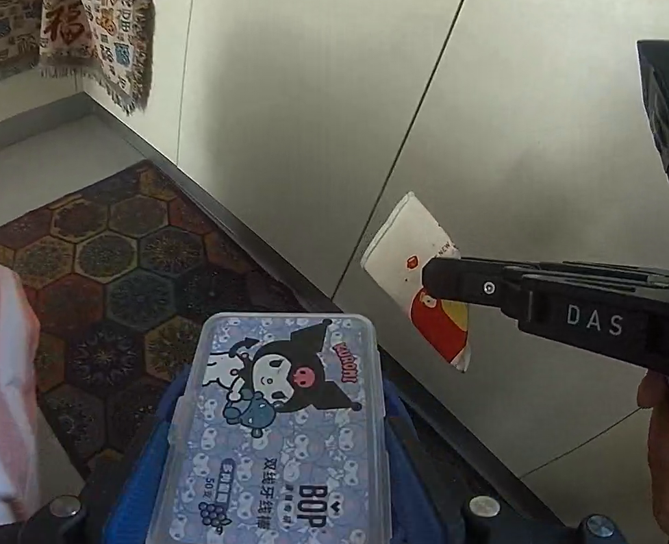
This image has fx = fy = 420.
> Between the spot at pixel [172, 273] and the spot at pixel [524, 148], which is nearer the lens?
The spot at pixel [524, 148].
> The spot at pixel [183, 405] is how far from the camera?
About 0.097 m.
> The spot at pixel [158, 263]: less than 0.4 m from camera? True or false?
False.
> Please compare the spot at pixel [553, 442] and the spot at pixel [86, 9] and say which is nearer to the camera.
The spot at pixel [553, 442].
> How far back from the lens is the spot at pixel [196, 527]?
About 0.071 m.
